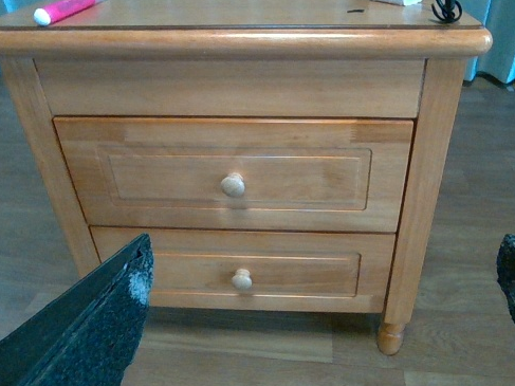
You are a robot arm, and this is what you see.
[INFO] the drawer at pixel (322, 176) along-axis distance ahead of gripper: 12 in.
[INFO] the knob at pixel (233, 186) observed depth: 18 in.
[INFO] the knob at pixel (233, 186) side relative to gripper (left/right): Left.
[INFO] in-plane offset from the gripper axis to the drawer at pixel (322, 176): 1 in to the right; 7 in down.
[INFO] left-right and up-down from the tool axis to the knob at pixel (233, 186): 2 in to the left; 7 in down.
